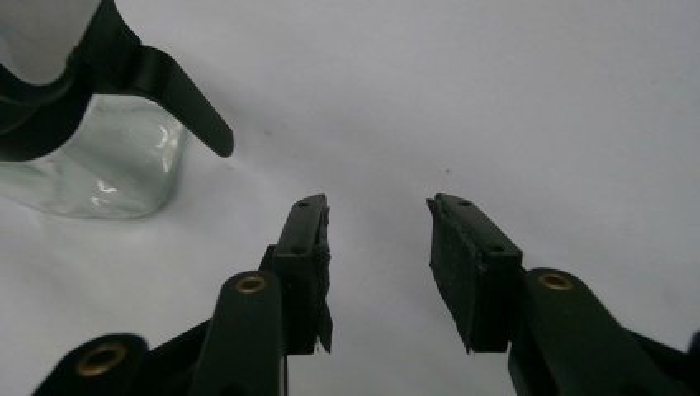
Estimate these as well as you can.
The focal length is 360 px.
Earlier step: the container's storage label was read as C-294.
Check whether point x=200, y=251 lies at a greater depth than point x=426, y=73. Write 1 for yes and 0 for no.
0
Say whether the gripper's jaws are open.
Yes, the jaws are open with a gap between them.
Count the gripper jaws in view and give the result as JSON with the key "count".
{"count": 2}
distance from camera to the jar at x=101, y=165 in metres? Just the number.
0.188
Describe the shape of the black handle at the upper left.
It is a long, bent shape that angles downward and ends in a rounded tip.
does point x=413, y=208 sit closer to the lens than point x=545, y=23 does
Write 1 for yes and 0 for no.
1
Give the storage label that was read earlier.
C-294
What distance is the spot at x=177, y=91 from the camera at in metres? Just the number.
0.133
